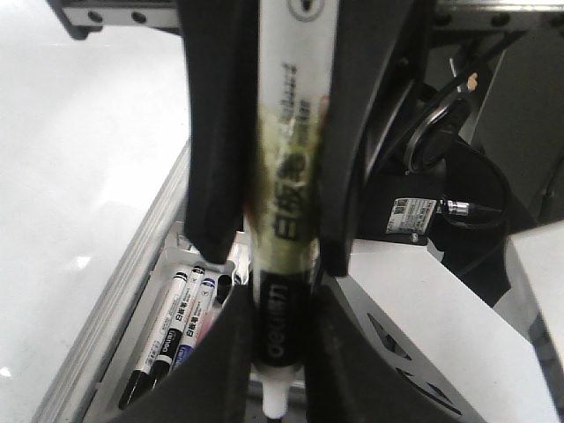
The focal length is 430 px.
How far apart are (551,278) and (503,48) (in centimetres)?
14.7

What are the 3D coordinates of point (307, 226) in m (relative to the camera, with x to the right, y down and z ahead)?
(0.006, 0.007, 0.095)

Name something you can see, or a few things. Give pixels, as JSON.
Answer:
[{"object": "tray", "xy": [172, 257]}]

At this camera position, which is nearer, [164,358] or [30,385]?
[30,385]

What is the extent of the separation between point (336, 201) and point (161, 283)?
411mm

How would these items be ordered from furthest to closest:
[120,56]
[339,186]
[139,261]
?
[120,56] → [139,261] → [339,186]

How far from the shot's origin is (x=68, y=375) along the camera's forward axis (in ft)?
0.737

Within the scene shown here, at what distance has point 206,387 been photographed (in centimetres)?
6.9

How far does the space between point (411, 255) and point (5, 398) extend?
35.8 cm

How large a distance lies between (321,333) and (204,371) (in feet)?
0.083

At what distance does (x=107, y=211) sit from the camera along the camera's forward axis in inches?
11.39

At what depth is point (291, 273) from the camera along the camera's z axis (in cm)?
9.8

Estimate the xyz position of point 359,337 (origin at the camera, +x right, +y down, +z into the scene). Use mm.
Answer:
(15, 28, 86)

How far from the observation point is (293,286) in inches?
3.93

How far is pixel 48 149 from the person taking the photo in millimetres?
280

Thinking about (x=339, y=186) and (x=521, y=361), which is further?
(x=521, y=361)

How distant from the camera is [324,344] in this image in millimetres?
84

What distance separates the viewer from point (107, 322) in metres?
0.252
